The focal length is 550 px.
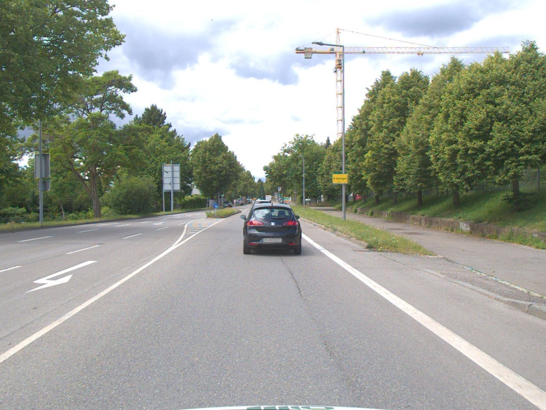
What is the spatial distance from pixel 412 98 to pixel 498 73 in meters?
17.9

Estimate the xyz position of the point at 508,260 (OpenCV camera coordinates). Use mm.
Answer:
(7083, 1595, 16730)

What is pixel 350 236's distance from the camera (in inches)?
870

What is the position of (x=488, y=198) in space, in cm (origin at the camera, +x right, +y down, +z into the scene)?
(1325, -36, 3422)

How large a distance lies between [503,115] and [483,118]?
3.01ft

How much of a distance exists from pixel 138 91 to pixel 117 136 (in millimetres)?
3941

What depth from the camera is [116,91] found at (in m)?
45.0

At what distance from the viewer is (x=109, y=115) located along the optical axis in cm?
4456

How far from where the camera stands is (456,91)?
27.7m

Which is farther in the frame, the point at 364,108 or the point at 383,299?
the point at 364,108

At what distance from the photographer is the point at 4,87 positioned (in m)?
23.1

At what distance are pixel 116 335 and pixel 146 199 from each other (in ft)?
165

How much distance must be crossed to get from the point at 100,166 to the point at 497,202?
103ft

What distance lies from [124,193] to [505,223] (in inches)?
1399

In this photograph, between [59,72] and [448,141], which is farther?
[59,72]

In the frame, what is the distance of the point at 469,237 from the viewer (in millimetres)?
27218

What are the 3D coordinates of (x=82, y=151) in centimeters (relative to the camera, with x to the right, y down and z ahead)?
(-1576, -417, 4516)

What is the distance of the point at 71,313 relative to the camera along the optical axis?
24.8 ft

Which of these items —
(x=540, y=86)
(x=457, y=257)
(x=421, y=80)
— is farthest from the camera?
(x=421, y=80)

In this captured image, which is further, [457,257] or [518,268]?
[457,257]

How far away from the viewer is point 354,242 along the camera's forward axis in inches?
837

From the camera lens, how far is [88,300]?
27.8ft

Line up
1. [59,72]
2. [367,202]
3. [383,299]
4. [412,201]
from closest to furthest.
[383,299] < [59,72] < [412,201] < [367,202]
